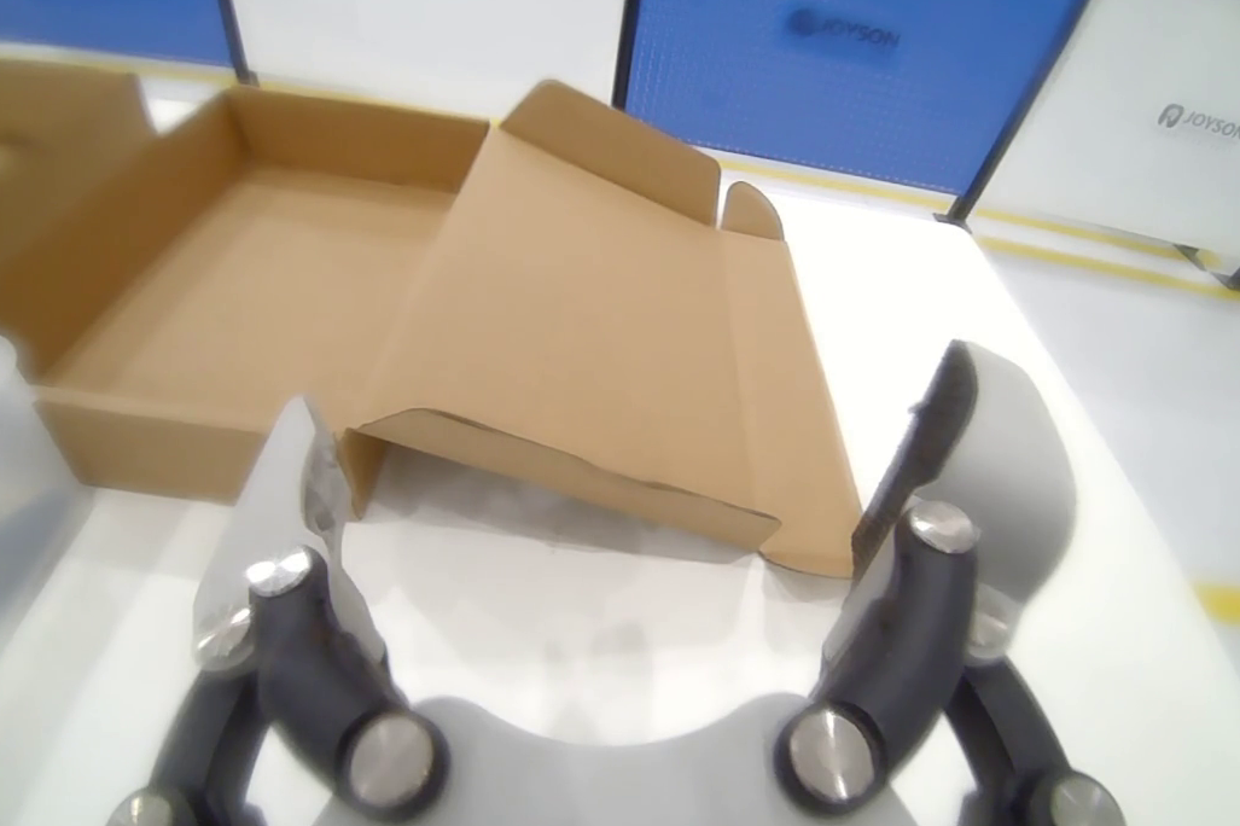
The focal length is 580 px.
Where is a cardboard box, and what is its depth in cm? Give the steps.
Position in the image: (536, 298)
Edges: (30, 247), (812, 343)
Size in pixels = √((812 - 30)² + (343 - 247)²) = 788 px
True size ≈ 48.4 cm
Distance = focal length × true size / size in pixels = 580 × 48.4 / 788 = 35.6 cm
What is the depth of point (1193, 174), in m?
2.315
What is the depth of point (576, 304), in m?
0.355
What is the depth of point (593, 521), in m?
0.304
